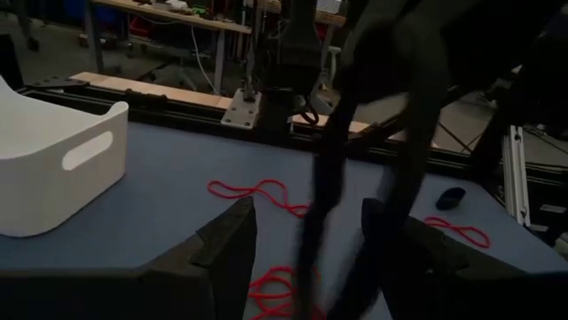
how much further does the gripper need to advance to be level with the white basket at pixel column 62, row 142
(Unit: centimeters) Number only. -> 11.6
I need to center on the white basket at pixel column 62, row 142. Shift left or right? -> left
